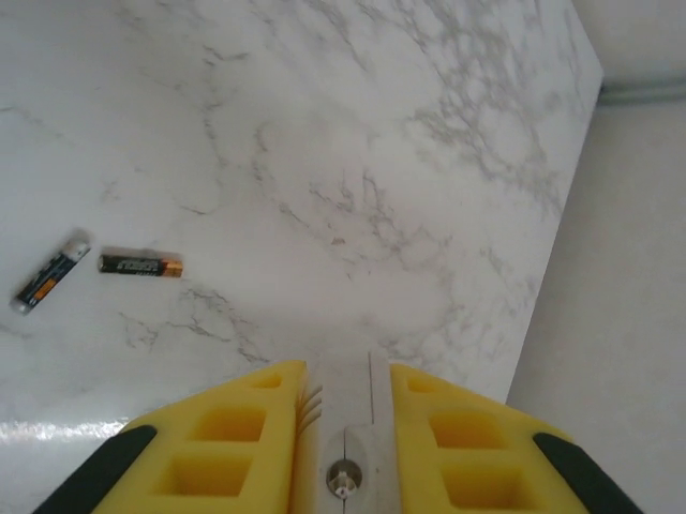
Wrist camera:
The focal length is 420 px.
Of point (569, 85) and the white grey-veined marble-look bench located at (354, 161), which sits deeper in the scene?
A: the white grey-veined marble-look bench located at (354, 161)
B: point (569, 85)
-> B
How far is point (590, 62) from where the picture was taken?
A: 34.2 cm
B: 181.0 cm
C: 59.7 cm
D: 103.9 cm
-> C
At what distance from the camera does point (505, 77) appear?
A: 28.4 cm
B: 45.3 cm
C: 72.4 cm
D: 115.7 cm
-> B
